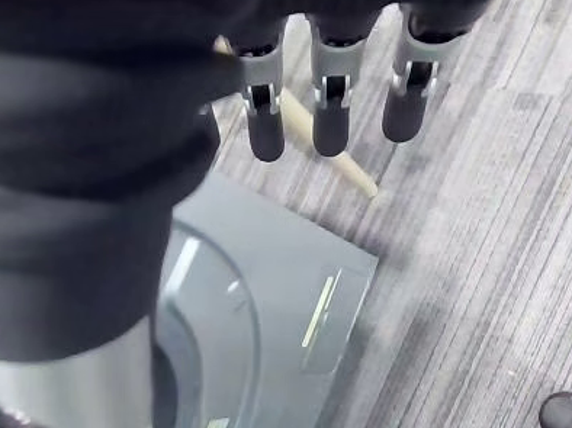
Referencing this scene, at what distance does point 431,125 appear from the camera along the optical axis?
744mm

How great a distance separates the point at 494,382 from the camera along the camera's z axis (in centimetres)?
59.7

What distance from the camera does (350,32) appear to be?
133mm

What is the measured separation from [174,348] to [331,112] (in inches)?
11.17

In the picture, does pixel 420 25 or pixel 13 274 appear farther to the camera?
pixel 420 25

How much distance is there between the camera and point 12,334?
6.5 centimetres

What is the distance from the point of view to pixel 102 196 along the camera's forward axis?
0.06m

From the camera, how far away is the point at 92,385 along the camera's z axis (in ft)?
0.24

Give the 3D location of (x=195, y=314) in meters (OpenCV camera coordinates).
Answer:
(-0.080, 0.088, 0.396)

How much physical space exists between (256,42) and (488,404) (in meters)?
0.60

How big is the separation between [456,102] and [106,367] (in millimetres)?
756

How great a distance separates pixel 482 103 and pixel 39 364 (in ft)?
2.49

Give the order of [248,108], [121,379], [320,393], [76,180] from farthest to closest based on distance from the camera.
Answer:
[320,393]
[248,108]
[121,379]
[76,180]

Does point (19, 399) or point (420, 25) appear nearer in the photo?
point (19, 399)

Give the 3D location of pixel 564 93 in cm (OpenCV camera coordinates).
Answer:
(38.7, -16.9, 67.7)

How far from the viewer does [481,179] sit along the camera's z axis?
0.69m

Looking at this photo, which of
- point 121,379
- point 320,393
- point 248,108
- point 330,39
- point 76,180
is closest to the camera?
point 76,180

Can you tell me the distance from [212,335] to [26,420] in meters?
0.35

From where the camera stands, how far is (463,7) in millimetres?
99

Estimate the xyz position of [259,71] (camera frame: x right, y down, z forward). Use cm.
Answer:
(-0.9, -4.6, 14.8)

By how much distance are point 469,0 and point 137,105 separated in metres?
0.07

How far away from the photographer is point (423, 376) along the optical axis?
630 millimetres

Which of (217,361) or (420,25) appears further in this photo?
(217,361)
